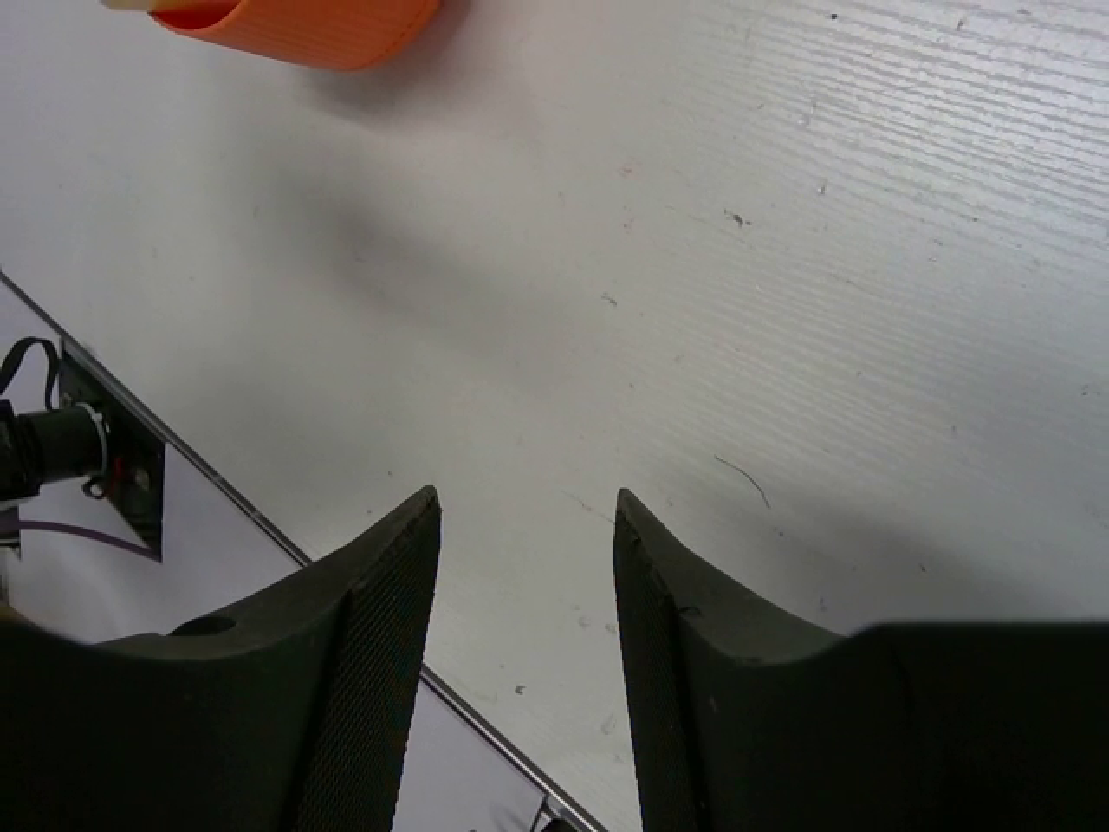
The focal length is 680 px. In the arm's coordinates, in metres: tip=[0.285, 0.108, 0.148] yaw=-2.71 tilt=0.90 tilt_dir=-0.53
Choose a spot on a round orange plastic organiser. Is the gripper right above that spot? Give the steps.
Round orange plastic organiser: pixel (314, 33)
Going straight down, the gripper lands at: (751, 415)
Error right in the picture ≈ -0.162 m
Error up in the picture ≈ 0.148 m
Picture right, in the arm's axes = (cos(yaw), sin(yaw)) = (cos(-2.71), sin(-2.71)) = (-0.908, -0.418)
Picture up, in the arm's axes = (-sin(yaw), cos(yaw)) = (0.418, -0.908)
Move = error right × picture right + error up × picture up = -0.162 × (-0.908, -0.418) + 0.148 × (0.418, -0.908) = (0.209, -0.067) m
Goal = tip + move = (0.285, 0.108) + (0.209, -0.067) = (0.494, 0.041) m
Length of the move = √(0.209² + (-0.067)²) = 0.219 m
Lined up (within 0.02 m)? 0.219 ≥ 0.02, so no
